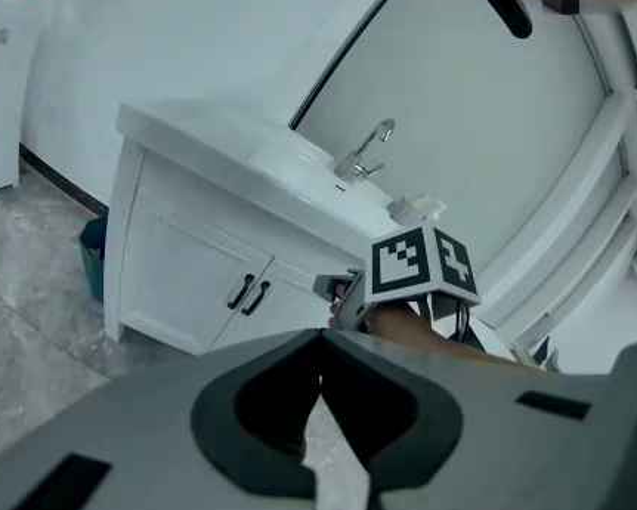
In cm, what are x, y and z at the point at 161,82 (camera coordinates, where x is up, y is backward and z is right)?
(60.4, -55.2, -57.0)

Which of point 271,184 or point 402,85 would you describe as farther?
point 402,85

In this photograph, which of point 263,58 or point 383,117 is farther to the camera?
point 383,117

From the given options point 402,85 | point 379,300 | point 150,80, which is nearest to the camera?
point 379,300

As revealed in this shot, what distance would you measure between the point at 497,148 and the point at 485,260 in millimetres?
794

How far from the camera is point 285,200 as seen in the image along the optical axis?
330 millimetres

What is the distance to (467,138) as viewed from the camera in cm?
87.6

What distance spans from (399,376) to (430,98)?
110.5 cm

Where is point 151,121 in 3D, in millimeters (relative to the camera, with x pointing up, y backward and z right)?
(179, -232, -236)

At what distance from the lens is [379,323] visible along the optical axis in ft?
0.637

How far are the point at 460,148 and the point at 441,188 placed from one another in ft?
0.734

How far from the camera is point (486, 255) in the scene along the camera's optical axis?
1.341 meters

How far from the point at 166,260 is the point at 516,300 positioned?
8.540 feet

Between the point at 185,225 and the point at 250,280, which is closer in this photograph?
the point at 185,225

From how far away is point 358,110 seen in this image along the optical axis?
79.6cm

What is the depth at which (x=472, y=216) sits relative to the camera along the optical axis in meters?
1.147

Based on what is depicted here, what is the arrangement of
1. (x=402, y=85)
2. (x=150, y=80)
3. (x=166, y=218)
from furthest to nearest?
(x=402, y=85) > (x=150, y=80) > (x=166, y=218)

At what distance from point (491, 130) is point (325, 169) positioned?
0.917 m

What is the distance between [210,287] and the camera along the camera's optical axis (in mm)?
474

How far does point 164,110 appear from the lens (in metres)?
0.266

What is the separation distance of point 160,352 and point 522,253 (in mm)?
2027

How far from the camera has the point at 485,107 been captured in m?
0.784

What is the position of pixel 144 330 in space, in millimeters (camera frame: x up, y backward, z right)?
(-242, -565, -520)
